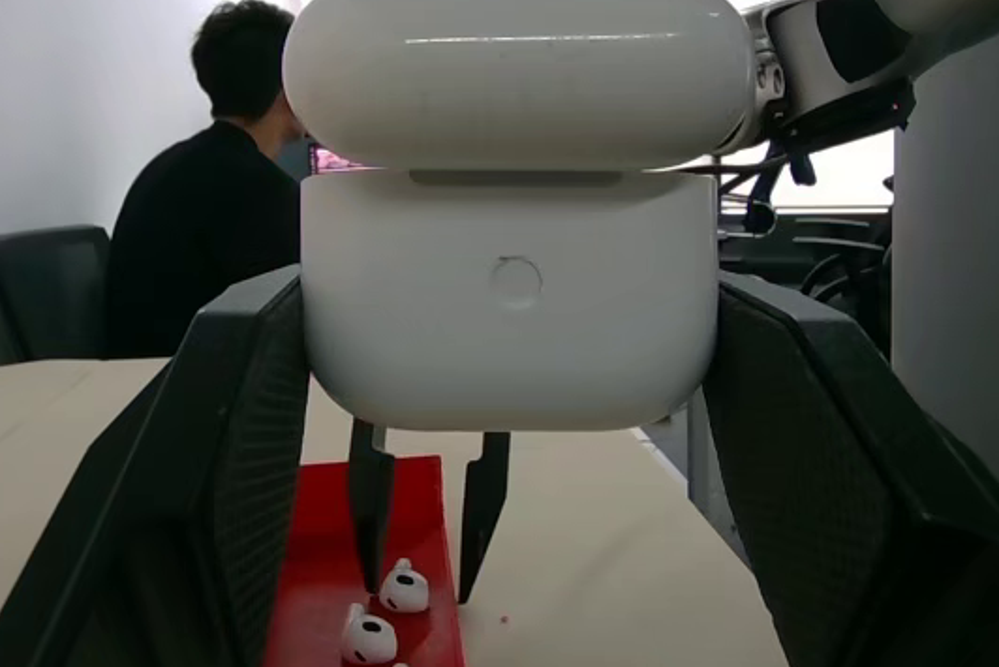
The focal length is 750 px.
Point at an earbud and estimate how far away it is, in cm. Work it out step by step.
Position in the image: (368, 637)
Endpoints: (344, 634), (395, 634)
Size in the image = 395 − 344 = 51 px
Real size ≈ 1.9 cm
Depth = focal length × real size ÷ size in the image = 750 × 1.9 ÷ 51 = 27.9 cm
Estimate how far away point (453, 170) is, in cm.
8.5
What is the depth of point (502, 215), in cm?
8.5
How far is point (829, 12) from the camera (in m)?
0.342
